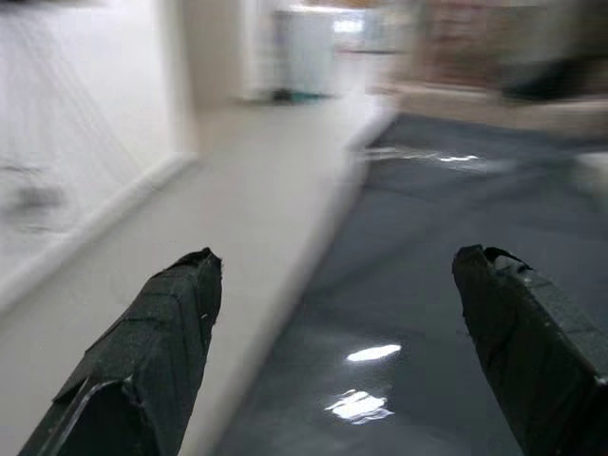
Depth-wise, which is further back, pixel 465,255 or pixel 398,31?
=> That would be pixel 398,31.
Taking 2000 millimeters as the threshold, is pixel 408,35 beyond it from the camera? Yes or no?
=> no
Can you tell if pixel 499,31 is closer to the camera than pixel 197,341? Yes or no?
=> no
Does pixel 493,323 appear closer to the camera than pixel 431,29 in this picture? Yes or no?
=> yes
